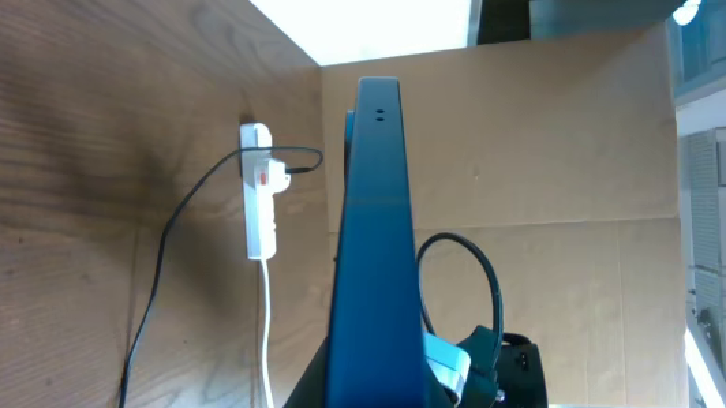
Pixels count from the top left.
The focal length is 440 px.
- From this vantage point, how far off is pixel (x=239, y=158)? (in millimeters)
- I'd say 665 millimeters.
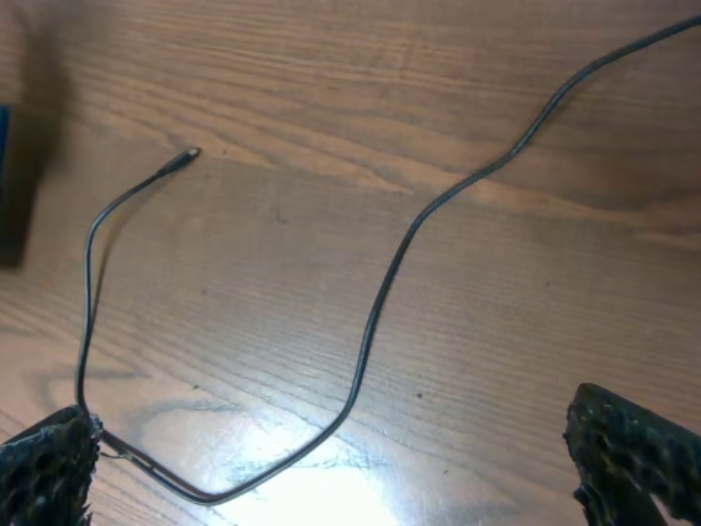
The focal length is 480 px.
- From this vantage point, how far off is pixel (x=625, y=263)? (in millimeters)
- I'd say 304 millimeters.
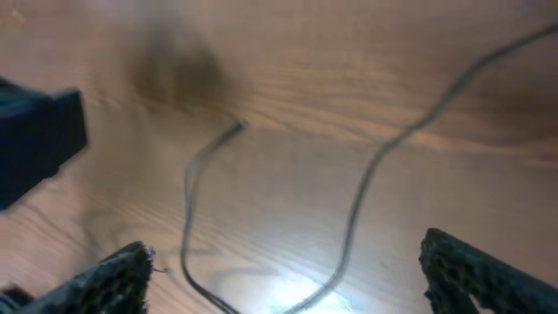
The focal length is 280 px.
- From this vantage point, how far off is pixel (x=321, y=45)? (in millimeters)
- I'd say 381 millimeters.
